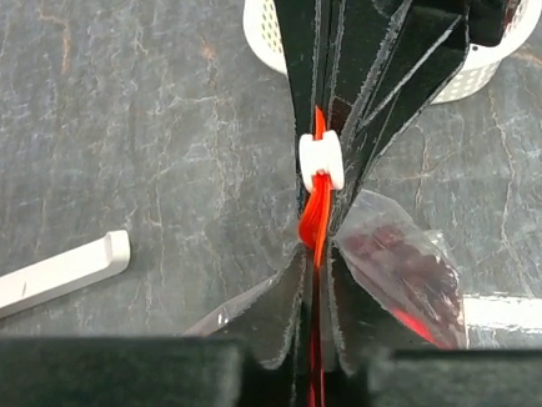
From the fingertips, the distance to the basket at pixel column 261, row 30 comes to 12.5 in.
